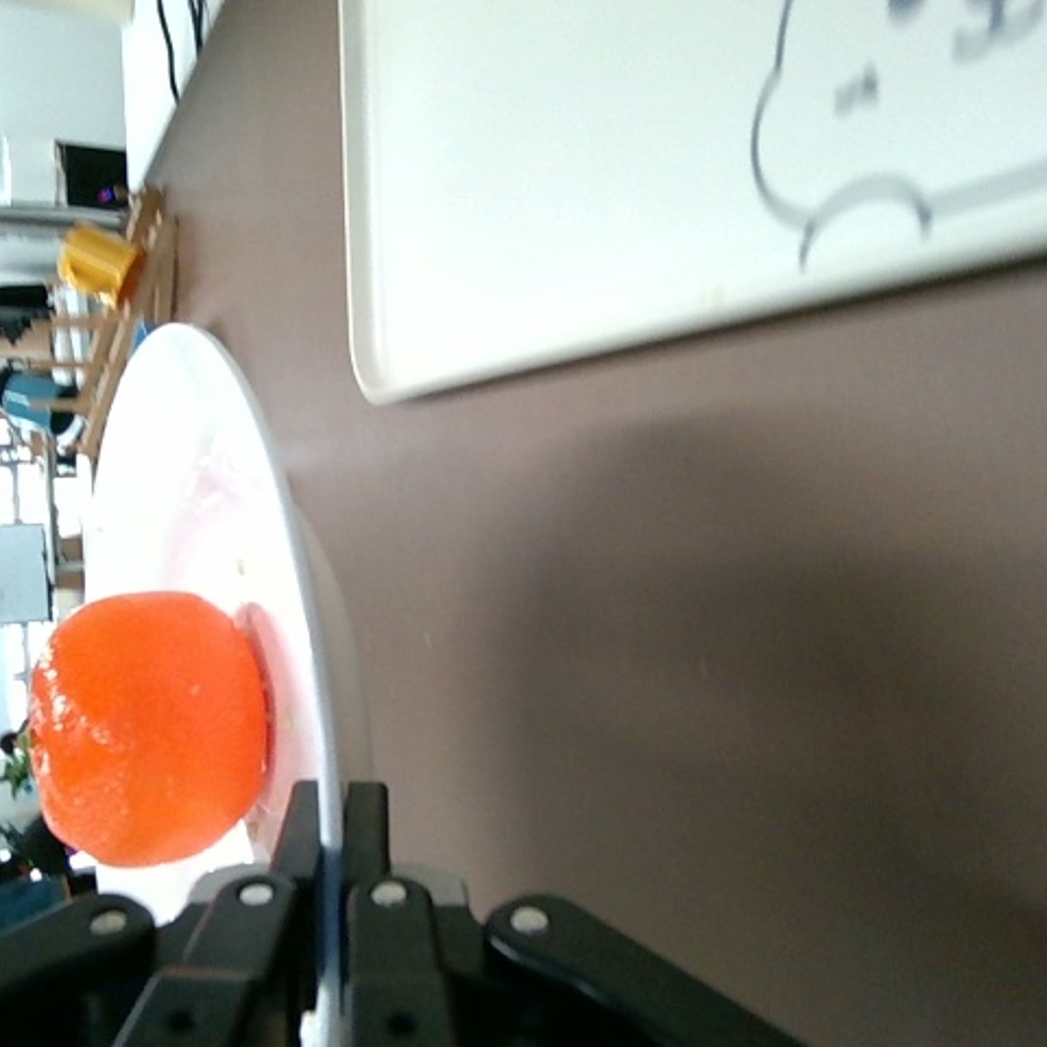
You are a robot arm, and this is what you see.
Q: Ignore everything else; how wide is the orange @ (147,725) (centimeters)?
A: 6.3
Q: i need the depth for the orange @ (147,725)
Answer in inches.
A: 8.1
